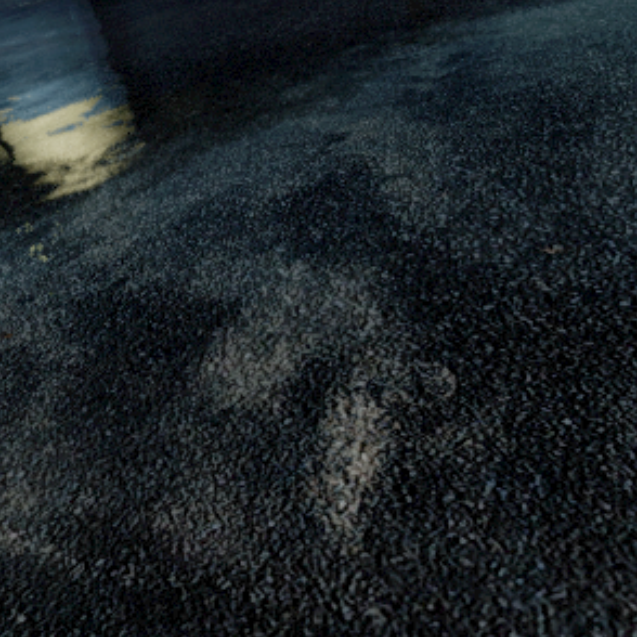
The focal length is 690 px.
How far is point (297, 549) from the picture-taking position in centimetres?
90

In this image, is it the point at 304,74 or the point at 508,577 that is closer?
the point at 508,577

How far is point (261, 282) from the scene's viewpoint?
1452 mm

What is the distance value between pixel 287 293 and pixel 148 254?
0.47m

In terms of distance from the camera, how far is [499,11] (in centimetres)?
278

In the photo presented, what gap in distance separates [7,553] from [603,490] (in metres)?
0.81

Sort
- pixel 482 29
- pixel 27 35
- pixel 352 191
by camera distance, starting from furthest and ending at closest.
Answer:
pixel 27 35
pixel 482 29
pixel 352 191

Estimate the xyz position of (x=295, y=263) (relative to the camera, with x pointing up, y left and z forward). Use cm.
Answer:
(12, 5, 149)

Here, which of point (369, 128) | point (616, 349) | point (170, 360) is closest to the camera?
point (616, 349)

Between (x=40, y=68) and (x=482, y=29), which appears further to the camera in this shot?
(x=40, y=68)

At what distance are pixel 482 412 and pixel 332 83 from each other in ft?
5.89

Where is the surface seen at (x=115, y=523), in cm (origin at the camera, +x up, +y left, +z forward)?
(-29, 29, 100)

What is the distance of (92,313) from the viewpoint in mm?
1508

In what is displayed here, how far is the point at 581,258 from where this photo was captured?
127 cm

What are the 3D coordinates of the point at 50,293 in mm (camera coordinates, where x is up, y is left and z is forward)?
(64, 642, 1629)

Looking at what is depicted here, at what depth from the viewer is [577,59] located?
2119mm

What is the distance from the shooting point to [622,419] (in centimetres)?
96

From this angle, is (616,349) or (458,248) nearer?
(616,349)

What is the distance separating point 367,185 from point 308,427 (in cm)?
83

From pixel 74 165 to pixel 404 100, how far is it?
117 centimetres

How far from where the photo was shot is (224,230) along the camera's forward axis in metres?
1.70

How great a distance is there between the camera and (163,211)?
1881 mm

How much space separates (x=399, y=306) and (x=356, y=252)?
0.24 meters
